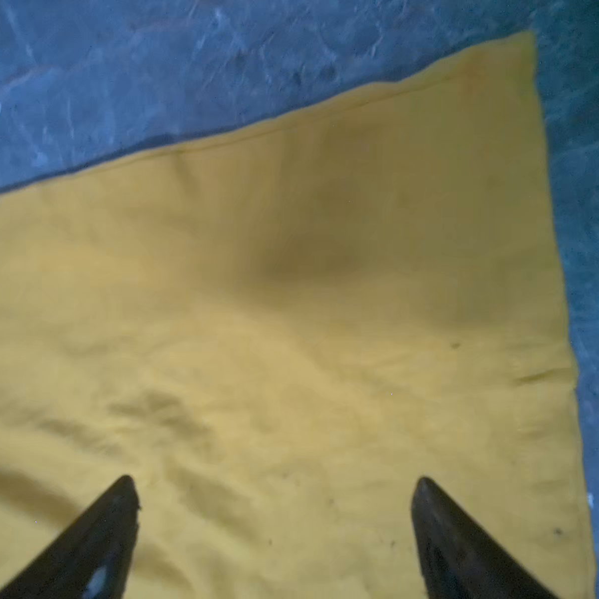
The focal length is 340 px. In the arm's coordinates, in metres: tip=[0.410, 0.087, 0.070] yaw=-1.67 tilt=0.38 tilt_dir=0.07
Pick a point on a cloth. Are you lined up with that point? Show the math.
Cloth: at (259, 317)
Going straight down, the gripper lands at: (294, 409)
Offset right in the picture ~ -0.016 m
Offset up in the picture ~ 0.040 m
Picture right, in the arm's axes = (cos(yaw), sin(yaw)) = (cos(-1.67), sin(-1.67)) = (-0.099, -0.995)
Picture up, in the arm's axes = (-sin(yaw), cos(yaw)) = (0.995, -0.099)
Move = offset right * picture right + offset up * picture up = -0.016 * (-0.099, -0.995) + 0.040 * (0.995, -0.099) = (0.041, 0.012) m
Target = tip + move = (0.410, 0.087) + (0.041, 0.012) = (0.451, 0.099) m
Distance to move = sqrt(0.041**2 + 0.012**2) = 0.043 m
Lined up (within 0.02 m)? 0.043 >= 0.02, so no
